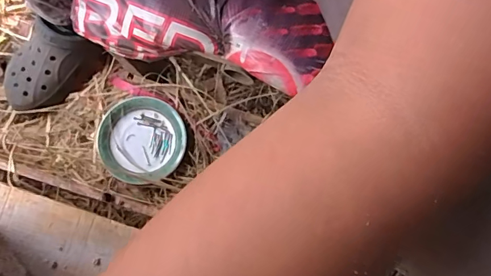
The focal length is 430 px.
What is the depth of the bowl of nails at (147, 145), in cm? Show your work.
Endpoints: (96, 140), (187, 140)
Physical size ~ 14.6 cm
Size in pixels = 187 - 96 = 91 px
Depth = focal length * physical size / size in pixels = 430 * 14.6 / 91 = 69.0 cm
